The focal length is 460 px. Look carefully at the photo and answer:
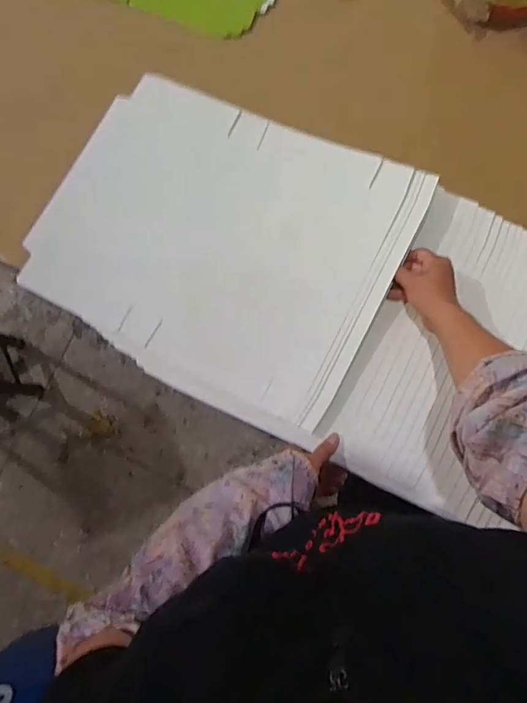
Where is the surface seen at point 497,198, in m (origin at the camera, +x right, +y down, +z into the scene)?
(0.427, -0.279, 0.842)

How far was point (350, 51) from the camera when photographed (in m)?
0.813

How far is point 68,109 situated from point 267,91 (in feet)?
1.609

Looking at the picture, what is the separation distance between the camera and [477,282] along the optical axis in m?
0.615

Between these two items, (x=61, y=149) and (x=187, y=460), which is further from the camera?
(x=187, y=460)

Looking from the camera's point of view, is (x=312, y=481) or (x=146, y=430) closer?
(x=312, y=481)

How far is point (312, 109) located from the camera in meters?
0.848

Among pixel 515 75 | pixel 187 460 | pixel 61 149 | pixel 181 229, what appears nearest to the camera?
pixel 181 229

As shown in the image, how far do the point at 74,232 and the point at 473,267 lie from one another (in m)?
0.579

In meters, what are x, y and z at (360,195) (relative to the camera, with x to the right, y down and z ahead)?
(0.136, -0.218, 0.647)

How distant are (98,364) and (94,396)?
0.338 feet

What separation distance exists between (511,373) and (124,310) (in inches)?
19.85

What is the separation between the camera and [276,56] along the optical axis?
2.603 feet

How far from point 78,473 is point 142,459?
0.706 ft

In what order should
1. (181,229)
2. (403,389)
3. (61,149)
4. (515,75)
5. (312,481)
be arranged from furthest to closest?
1. (61,149)
2. (515,75)
3. (181,229)
4. (403,389)
5. (312,481)

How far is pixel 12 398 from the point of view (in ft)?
4.870

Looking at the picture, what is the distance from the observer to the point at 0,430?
1.510 metres

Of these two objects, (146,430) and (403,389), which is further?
(146,430)

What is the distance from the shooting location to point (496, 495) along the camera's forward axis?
34.6 cm

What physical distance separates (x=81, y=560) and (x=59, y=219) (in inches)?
45.54

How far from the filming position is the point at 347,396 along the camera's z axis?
1.989 feet

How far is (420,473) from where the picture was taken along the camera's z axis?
23.06 inches

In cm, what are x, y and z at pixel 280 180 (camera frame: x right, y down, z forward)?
(2.6, -25.4, 68.8)
